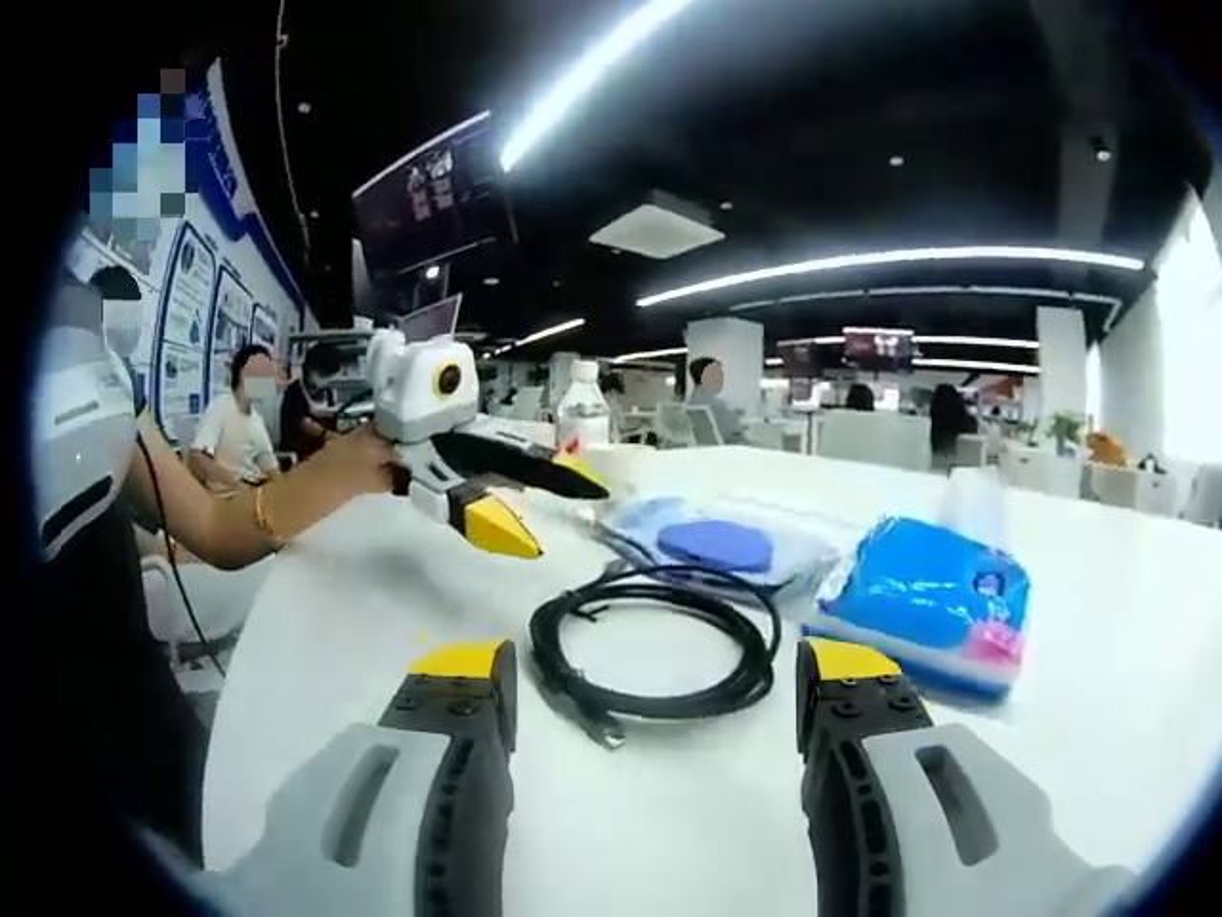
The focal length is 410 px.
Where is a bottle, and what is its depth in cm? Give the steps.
Location: (583, 415)
Edges: (558, 406), (608, 406)
Span in the image = 608 − 558 = 50 px
True span ≈ 5.9 cm
Distance from the camera = focal length × true span ÷ span in the image = 410 × 5.9 ÷ 50 = 48.4 cm
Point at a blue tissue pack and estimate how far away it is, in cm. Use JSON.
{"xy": [923, 593], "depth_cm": 16.5}
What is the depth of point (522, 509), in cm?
49.8
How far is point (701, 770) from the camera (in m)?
0.121
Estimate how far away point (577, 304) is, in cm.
532.8
